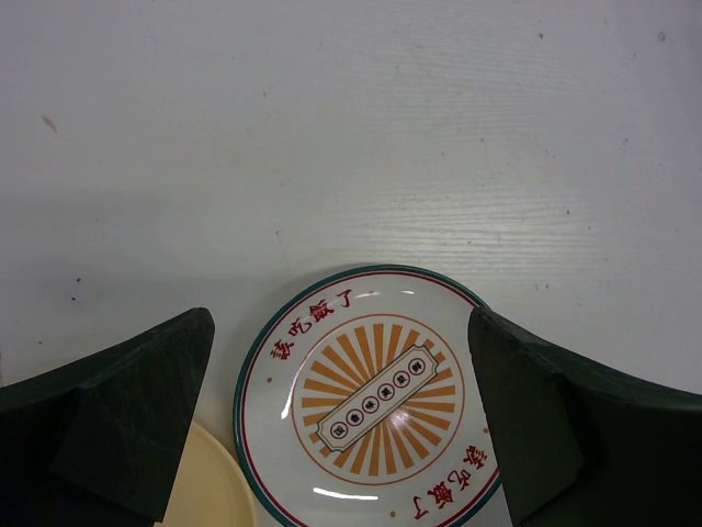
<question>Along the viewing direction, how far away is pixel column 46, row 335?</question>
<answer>27.1 centimeters</answer>
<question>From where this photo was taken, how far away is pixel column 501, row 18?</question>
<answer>29.9 centimeters</answer>
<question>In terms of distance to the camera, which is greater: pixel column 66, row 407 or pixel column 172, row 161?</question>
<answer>Pixel column 172, row 161</answer>
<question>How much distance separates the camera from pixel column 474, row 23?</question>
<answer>29.7 centimeters</answer>
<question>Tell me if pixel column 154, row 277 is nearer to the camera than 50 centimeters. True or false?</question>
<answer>True</answer>
